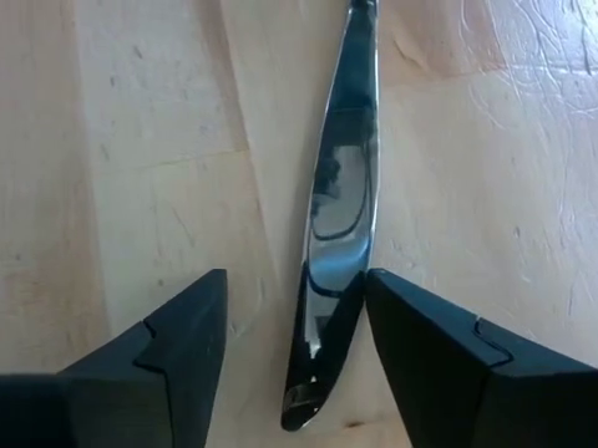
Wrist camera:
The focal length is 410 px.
The depth at the surface at 313,269 is 10.4 cm.
The surface at 94,261 is at a depth of 9.9 cm.
The vector from the surface at 461,237 to the surface at 106,332 has a length of 9.6 cm.
Seen from the camera, the surface at 461,237 lies at a depth of 11.6 cm.
The camera is separated from the surface at 72,192 by 10.3 cm.
The depth at the surface at 106,332 is 9.4 cm.
